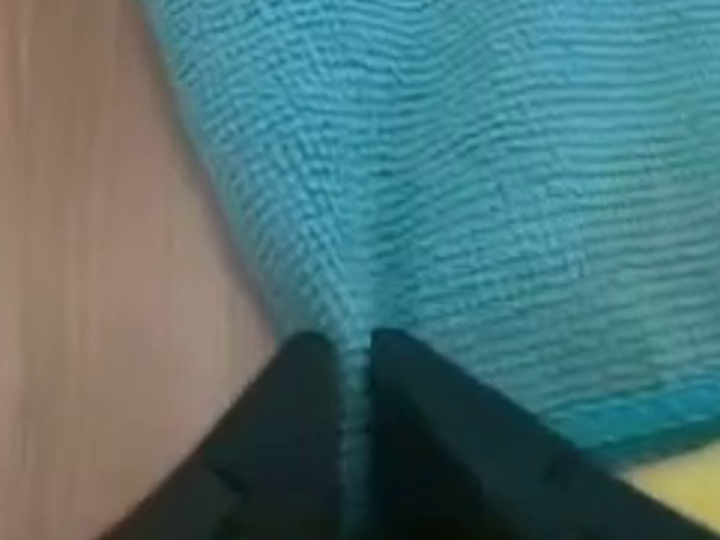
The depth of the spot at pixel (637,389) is 11.1 centimeters.
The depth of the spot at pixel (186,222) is 11.8 centimeters.
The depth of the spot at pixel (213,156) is 11.7 centimeters.
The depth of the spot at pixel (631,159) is 12.1 centimeters.
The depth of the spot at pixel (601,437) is 10.8 centimeters.
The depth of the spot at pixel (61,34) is 12.6 centimeters.
